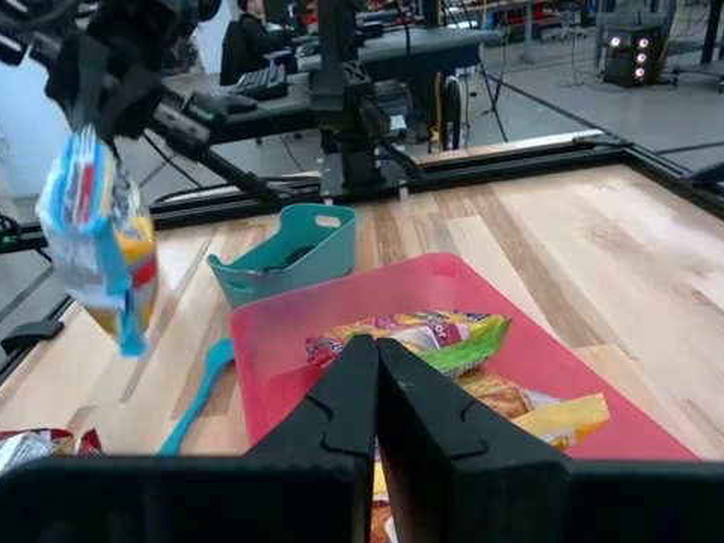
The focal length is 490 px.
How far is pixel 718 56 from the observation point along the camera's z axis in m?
4.184

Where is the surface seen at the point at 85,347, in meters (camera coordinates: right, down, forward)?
(-0.275, 0.076, 0.470)

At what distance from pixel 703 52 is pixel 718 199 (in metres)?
4.692

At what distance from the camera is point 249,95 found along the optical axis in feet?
4.004

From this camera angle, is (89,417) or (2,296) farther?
(2,296)

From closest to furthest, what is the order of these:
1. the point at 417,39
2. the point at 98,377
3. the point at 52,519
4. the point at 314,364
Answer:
the point at 52,519, the point at 314,364, the point at 98,377, the point at 417,39

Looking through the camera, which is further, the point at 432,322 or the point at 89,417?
the point at 89,417

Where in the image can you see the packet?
(98, 240)

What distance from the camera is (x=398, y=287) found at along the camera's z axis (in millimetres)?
403

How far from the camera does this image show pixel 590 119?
3.707m

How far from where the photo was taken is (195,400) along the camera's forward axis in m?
0.373

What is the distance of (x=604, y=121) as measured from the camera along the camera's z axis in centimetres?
366.5

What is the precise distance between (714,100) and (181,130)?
4.437 m

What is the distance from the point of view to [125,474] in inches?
1.31

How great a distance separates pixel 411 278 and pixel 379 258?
15.3 cm

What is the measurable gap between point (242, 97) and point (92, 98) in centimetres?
93.6

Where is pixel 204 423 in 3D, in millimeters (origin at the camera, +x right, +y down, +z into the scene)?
(-119, 114, 362)

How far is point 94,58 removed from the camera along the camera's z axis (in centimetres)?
33.4
